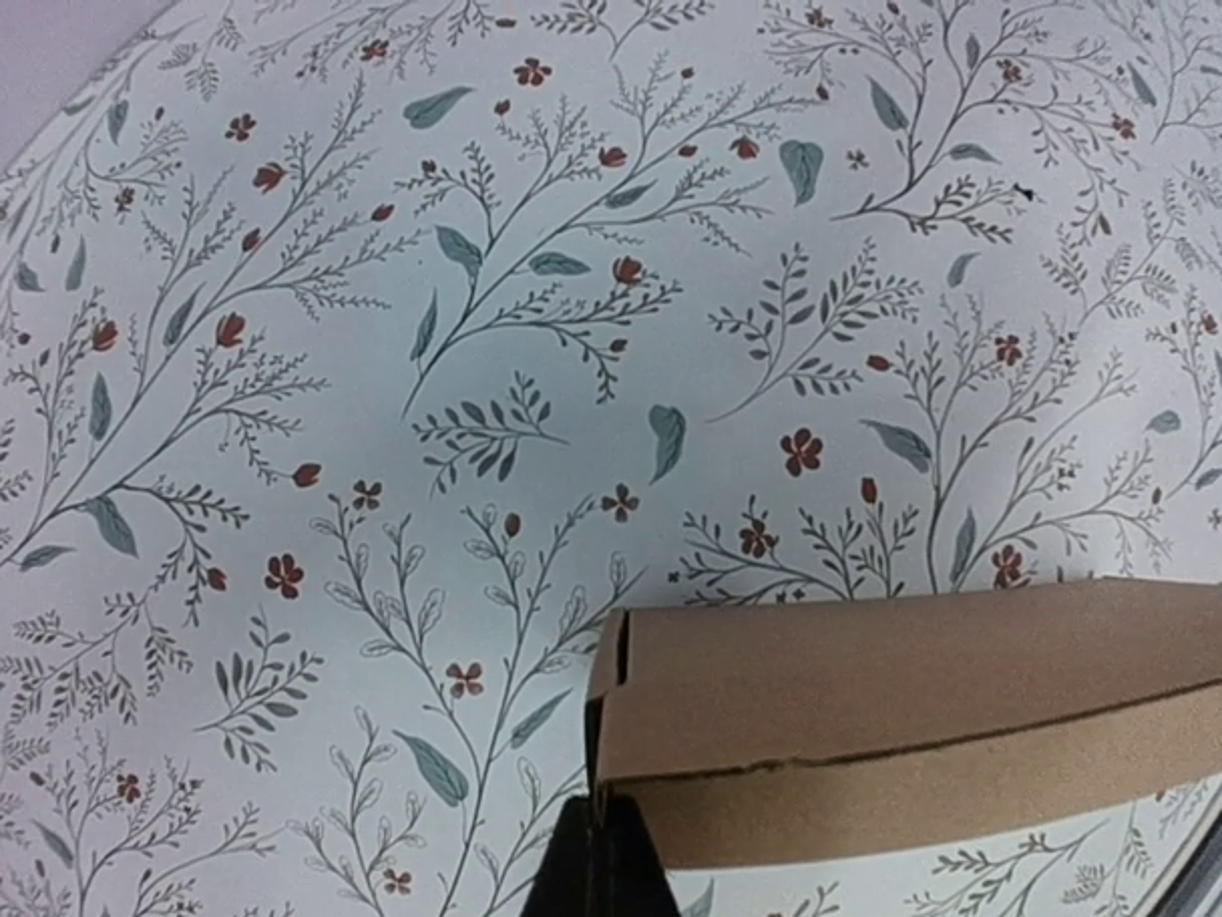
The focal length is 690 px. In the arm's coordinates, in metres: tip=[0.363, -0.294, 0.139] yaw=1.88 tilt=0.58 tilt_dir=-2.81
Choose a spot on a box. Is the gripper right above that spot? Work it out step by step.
Box: pixel (800, 732)
Where the gripper would land: (604, 685)
Offset right in the picture ≈ 0.034 m
Offset up in the picture ≈ 0.011 m, ignoring height (the point only appears below the landing spot because of the viewpoint)
Picture right, in the arm's axes = (cos(yaw), sin(yaw)) = (cos(1.88), sin(1.88)) = (-0.304, 0.953)
Picture up, in the arm's axes = (-sin(yaw), cos(yaw)) = (-0.953, -0.304)
Move = offset right · picture right + offset up · picture up = 0.034 · (-0.304, 0.953) + 0.011 · (-0.953, -0.304) = (-0.021, 0.029) m
Target = tip + move = (0.363, -0.294) + (-0.021, 0.029) = (0.342, -0.265) m
Distance to move = √((-0.021)² + 0.029²) = 0.036 m
Lined up (within 0.02 m)? 0.036 ≥ 0.02, so no
